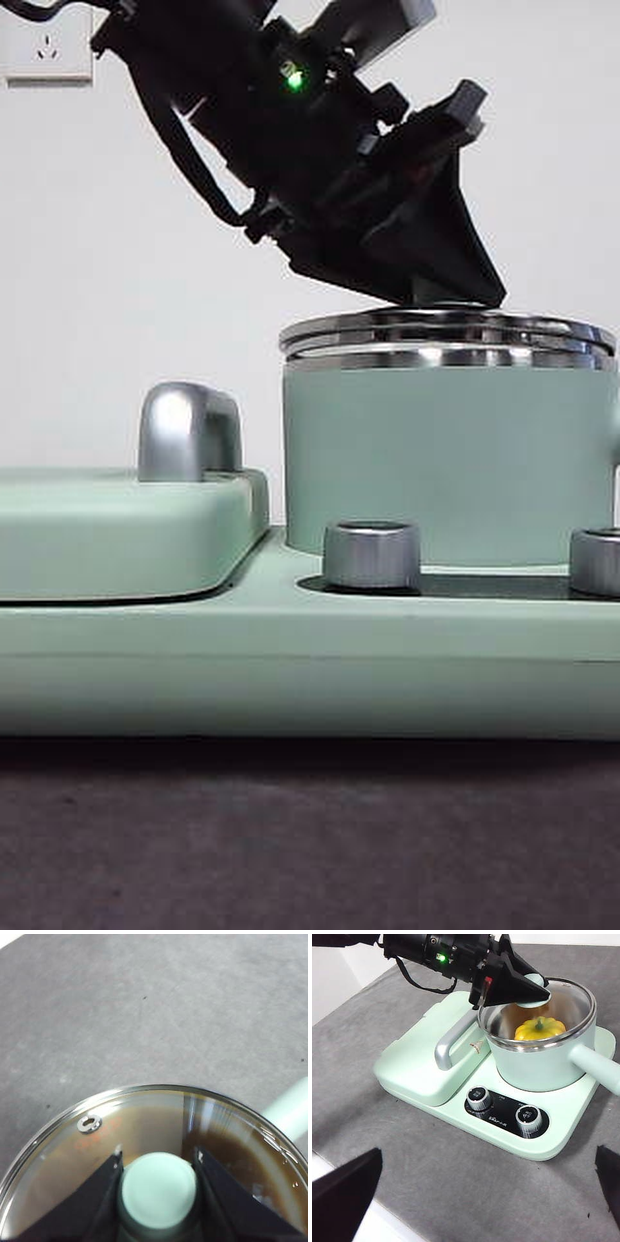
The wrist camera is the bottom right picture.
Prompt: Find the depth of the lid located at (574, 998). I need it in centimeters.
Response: 40.5 centimeters.

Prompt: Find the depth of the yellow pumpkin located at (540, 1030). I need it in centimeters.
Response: 42.0 centimeters.

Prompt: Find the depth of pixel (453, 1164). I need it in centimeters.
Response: 44.3 centimeters.

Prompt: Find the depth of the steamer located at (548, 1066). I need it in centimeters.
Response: 37.1 centimeters.

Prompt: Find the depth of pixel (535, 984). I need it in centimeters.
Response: 36.0 centimeters.

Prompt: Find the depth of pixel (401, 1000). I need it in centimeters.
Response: 84.1 centimeters.

